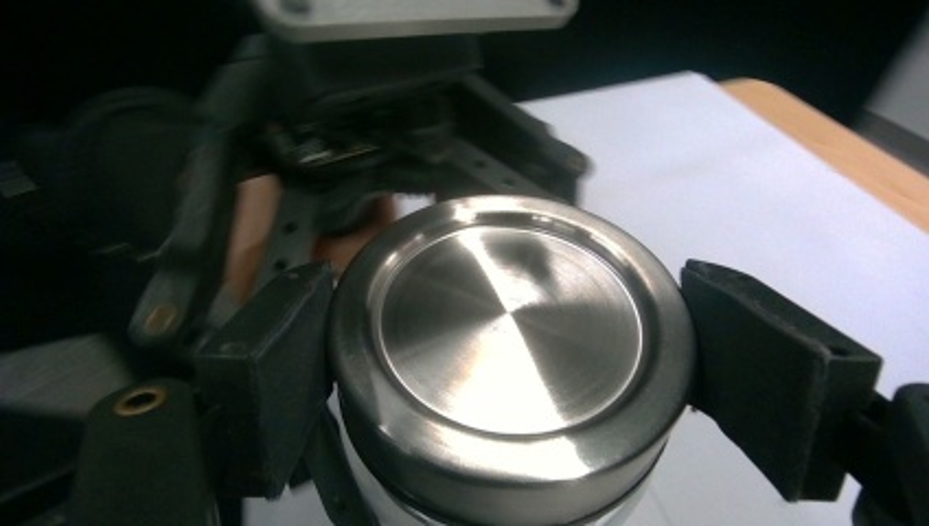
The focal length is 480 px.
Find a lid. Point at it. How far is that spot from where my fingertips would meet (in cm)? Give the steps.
Where the fingertips would meet: at (501, 290), depth ≈ 11.2 cm
Lid: at (511, 336), depth ≈ 8.5 cm
Forward = object depth − fingertip depth = 8.5 − 11.2 = -2.7 cm
Right of the fingertips ≈ 0.0 cm
Down from the fingertips ≈ 0.7 cm
Distance = √(forward² + right² + down²) = √((-2.7)² + 0.0² + 0.7²) = 2.8 cm
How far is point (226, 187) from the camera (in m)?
0.121
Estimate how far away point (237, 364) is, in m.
0.062
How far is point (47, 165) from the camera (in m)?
0.219
